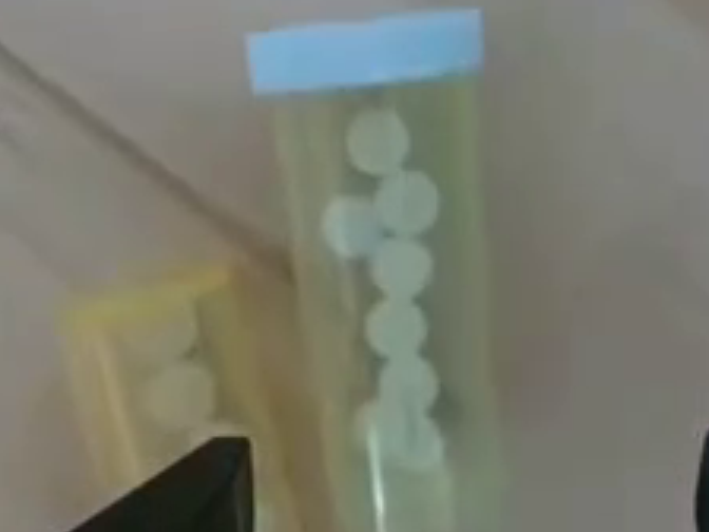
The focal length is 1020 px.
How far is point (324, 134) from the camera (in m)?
0.125
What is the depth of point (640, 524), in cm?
14.3
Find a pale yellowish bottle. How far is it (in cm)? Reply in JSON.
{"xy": [365, 77], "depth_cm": 11.8}
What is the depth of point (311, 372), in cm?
13.5
